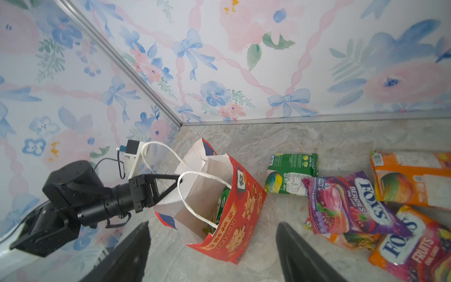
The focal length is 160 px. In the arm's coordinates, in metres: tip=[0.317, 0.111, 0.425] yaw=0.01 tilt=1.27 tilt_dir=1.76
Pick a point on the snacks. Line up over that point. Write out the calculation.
Snacks: at (353, 207)
Where the gripper would land: (299, 281)
Error right in the image ≈ 0.153 m
Error up in the image ≈ 0.104 m
Image right, in the arm's axes = (cos(yaw), sin(yaw)) = (cos(0.01), sin(0.01)) = (1.000, 0.010)
Image up, in the arm's axes = (-sin(yaw), cos(yaw)) = (-0.010, 1.000)
Move = error right * image right + error up * image up = 0.153 * (1.000, 0.010) + 0.104 * (-0.010, 1.000) = (0.152, 0.106) m
Target = tip + move = (0.317, 0.111) + (0.152, 0.106) = (0.469, 0.217) m
Distance to move = sqrt(0.152^2 + 0.106^2) = 0.185 m
Already lined up (within 0.02 m)? 0.185 >= 0.02, so no
